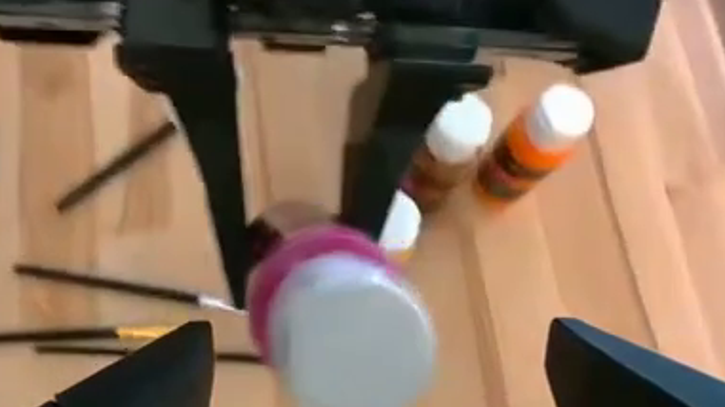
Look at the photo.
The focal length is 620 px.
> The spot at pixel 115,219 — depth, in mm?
356
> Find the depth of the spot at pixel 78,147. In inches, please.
14.5
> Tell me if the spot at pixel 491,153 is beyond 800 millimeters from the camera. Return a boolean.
False
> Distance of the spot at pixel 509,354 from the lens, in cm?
35.8
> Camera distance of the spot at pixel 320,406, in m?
0.108
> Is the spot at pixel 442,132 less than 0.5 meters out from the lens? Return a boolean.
True
